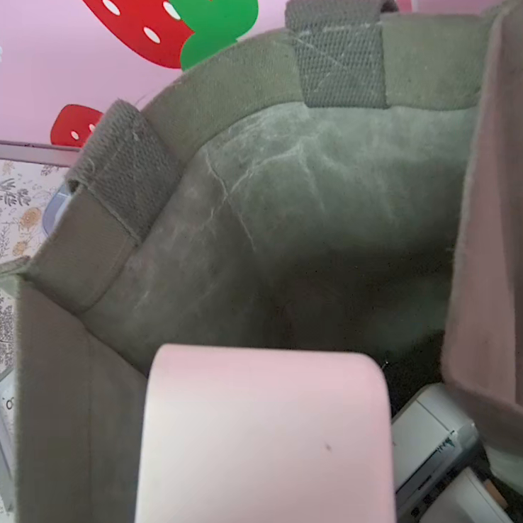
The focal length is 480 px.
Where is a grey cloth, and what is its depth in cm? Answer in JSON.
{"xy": [334, 23], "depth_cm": 15.5}
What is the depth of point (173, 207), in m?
0.202
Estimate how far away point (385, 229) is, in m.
0.226
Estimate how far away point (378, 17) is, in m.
0.153
